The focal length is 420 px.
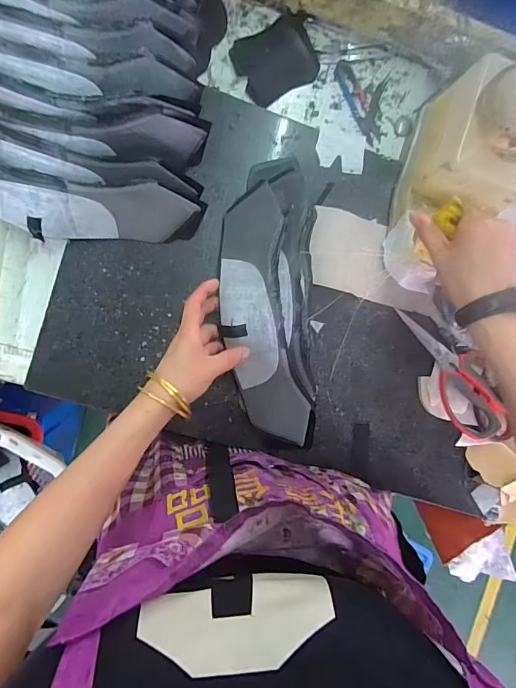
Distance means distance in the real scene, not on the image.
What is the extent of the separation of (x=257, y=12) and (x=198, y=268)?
1.039 feet

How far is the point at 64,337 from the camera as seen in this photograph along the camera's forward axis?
485mm

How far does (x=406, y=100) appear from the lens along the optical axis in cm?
53.5

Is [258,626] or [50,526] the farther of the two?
[50,526]

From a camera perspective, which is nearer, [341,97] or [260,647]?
[260,647]

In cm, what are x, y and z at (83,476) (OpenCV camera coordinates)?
(-14.6, 11.1, 35.2)

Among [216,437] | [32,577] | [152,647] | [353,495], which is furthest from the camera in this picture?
[216,437]

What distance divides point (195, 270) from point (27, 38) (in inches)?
10.74

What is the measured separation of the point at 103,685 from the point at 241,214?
41.5 cm

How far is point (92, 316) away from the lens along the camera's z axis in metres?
0.487

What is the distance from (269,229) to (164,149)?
0.140 metres

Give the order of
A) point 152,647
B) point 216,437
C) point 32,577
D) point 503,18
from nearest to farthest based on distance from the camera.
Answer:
point 152,647 < point 32,577 < point 216,437 < point 503,18

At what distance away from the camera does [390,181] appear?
1.690 ft

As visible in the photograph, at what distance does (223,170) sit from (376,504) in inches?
16.69

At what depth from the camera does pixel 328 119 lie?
0.525 meters

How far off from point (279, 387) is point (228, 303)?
0.381 feet

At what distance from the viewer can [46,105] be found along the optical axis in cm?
41.0

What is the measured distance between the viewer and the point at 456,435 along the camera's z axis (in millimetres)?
540

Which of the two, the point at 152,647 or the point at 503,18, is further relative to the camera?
the point at 503,18

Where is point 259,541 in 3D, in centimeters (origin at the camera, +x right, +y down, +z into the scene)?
(0.1, 13.3, 28.3)

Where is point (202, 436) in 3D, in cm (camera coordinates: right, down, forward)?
(-6.8, 11.3, 51.5)

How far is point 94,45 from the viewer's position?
0.420 metres

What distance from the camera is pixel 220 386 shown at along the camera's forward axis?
0.512m
